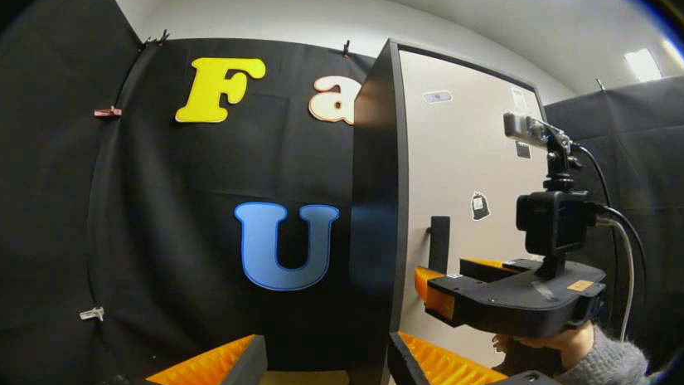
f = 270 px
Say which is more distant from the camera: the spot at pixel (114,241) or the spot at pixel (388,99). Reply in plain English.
The spot at pixel (114,241) is farther.
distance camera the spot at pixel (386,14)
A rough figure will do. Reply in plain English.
Somewhere near 46 inches.
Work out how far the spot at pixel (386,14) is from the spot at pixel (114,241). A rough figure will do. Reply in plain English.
Straight line: 69 inches.
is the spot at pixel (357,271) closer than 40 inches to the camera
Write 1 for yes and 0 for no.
1
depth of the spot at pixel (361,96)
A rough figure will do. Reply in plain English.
Estimated at 25 inches.
